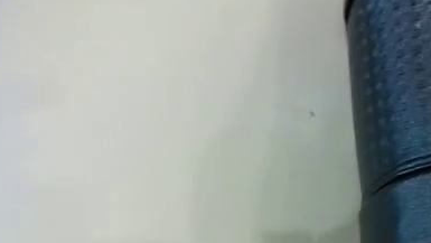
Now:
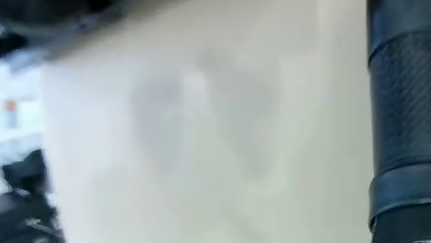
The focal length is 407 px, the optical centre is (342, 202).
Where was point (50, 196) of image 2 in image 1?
out of view
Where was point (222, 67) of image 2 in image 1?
out of view
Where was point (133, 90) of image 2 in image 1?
out of view
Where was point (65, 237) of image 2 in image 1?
out of view
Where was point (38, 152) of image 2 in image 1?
out of view
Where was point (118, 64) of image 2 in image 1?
out of view
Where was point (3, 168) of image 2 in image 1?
out of view
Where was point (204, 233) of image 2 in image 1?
out of view
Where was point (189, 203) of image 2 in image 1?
out of view
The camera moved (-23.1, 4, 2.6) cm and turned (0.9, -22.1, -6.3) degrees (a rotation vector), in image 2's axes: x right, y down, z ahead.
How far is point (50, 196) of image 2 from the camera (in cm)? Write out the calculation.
Match in image 1: out of view, so can't triangulate
Depth ≈ 208.9 cm
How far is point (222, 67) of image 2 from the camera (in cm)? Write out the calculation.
Match in image 1: out of view, so can't triangulate
Depth ≈ 31.7 cm
